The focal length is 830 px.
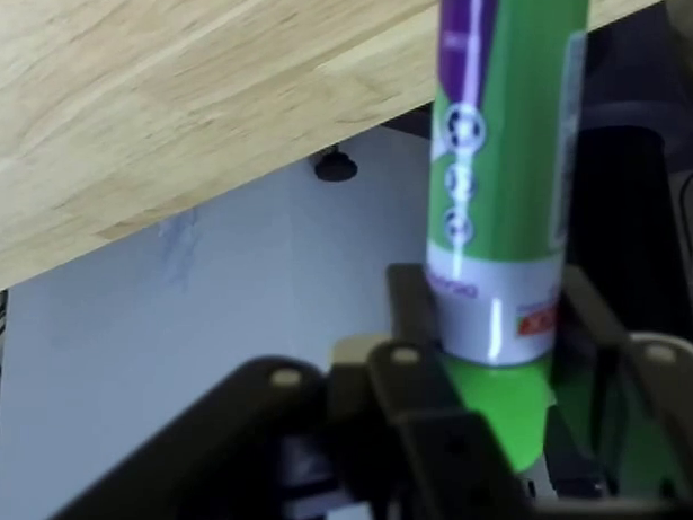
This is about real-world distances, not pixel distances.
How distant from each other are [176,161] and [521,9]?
0.38m

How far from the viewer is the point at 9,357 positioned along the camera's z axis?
213.3 cm

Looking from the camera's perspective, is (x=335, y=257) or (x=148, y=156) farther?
(x=335, y=257)

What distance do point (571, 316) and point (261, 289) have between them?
1481 millimetres

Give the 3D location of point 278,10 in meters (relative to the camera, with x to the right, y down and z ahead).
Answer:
(-0.029, -0.105, 0.342)

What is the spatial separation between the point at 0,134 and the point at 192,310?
4.300 feet

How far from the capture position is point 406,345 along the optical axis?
0.13 m

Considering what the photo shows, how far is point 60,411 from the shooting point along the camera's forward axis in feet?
6.42

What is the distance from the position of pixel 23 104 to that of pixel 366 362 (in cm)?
33.5

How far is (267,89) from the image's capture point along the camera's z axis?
405mm

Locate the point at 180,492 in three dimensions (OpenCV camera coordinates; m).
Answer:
(-0.019, 0.027, 0.097)

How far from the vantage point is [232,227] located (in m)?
1.69

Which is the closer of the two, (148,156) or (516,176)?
(516,176)

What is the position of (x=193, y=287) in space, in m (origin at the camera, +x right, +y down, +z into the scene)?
(-0.321, 0.056, 1.732)

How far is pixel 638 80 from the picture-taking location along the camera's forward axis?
1351mm

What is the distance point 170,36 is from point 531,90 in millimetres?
257

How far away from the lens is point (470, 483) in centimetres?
9.2

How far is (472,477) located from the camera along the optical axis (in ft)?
0.31

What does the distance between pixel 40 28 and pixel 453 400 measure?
0.29 meters

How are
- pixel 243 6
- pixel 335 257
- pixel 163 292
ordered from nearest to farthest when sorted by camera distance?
pixel 243 6, pixel 335 257, pixel 163 292

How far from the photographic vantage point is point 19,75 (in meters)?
0.38

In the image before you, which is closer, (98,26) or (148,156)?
(98,26)

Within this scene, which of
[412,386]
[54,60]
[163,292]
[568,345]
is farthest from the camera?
[163,292]
